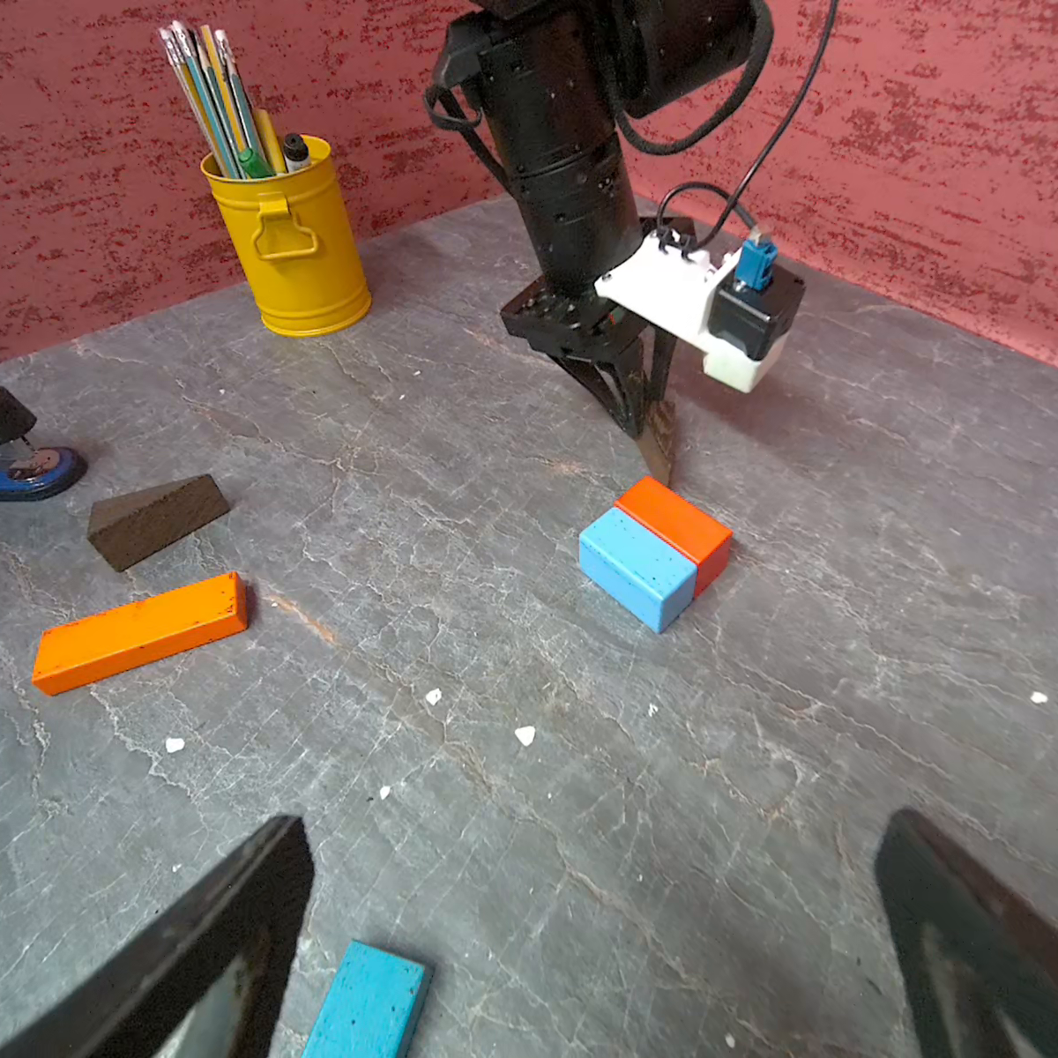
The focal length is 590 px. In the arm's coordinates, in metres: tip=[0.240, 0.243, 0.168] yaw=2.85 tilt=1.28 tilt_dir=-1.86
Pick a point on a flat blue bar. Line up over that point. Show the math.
Flat blue bar: at (372, 1003)
Going straight down, the gripper lands at: (596, 1034)
Error right in the picture ≈ -0.074 m
Error up in the picture ≈ 0.005 m
Picture right, in the arm's axes = (cos(yaw), sin(yaw)) = (cos(2.85), sin(2.85)) = (-0.958, 0.287)
Picture up, in the arm's axes = (-sin(yaw), cos(yaw)) = (-0.287, -0.958)
Move = error right × picture right + error up × picture up = -0.074 × (-0.958, 0.287) + 0.005 × (-0.287, -0.958) = (0.069, -0.026) m
Target = tip + move = (0.240, 0.243) + (0.069, -0.026) = (0.309, 0.217) m
Distance to move = √(0.069² + (-0.026)²) = 0.074 m
Already lined up (within 0.02 m)? 0.074 ≥ 0.02, so no
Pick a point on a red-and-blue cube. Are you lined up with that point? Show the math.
Red-and-blue cube: at (655, 553)
Going straight down, the gripper lands at: (596, 1034)
Error right in the picture ≈ 0.031 m
Error up in the picture ≈ 0.173 m
Picture right, in the arm's axes = (cos(yaw), sin(yaw)) = (cos(2.85), sin(2.85)) = (-0.958, 0.287)
Picture up, in the arm's axes = (-sin(yaw), cos(yaw)) = (-0.287, -0.958)
Move = error right × picture right + error up × picture up = 0.031 × (-0.958, 0.287) + 0.173 × (-0.287, -0.958) = (-0.079, -0.157) m
Target = tip + move = (0.240, 0.243) + (-0.079, -0.157) = (0.161, 0.086) m
Distance to move = √((-0.079)² + (-0.157)²) = 0.176 m
Lined up (within 0.02 m)? 0.176 ≥ 0.02, so no
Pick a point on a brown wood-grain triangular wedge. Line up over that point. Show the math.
Brown wood-grain triangular wedge: at (659, 445)
Going straight down, the gripper lands at: (596, 1034)
Error right in the picture ≈ 0.042 m
Error up in the picture ≈ 0.270 m
Picture right, in the arm's axes = (cos(yaw), sin(yaw)) = (cos(2.85), sin(2.85)) = (-0.958, 0.287)
Picture up, in the arm's axes = (-sin(yaw), cos(yaw)) = (-0.287, -0.958)
Move = error right × picture right + error up × picture up = 0.042 × (-0.958, 0.287) + 0.270 × (-0.287, -0.958) = (-0.118, -0.247) m
Target = tip + move = (0.240, 0.243) + (-0.118, -0.247) = (0.122, -0.004) m
Distance to move = √((-0.118)² + (-0.247)²) = 0.274 m
Already lined up (within 0.02 m)? 0.274 ≥ 0.02, so no
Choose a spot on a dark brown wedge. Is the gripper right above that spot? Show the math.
Dark brown wedge: at (156, 523)
Going straight down, the gripper lands at: (596, 1034)
Error right in the picture ≈ -0.247 m
Error up in the picture ≈ 0.206 m
Picture right, in the arm's axes = (cos(yaw), sin(yaw)) = (cos(2.85), sin(2.85)) = (-0.958, 0.287)
Picture up, in the arm's axes = (-sin(yaw), cos(yaw)) = (-0.287, -0.958)
Move = error right × picture right + error up × picture up = -0.247 × (-0.958, 0.287) + 0.206 × (-0.287, -0.958) = (0.178, -0.268) m
Target = tip + move = (0.240, 0.243) + (0.178, -0.268) = (0.418, -0.025) m
Distance to move = √(0.178² + (-0.268)²) = 0.322 m
Lined up (within 0.02 m)? 0.322 ≥ 0.02, so no
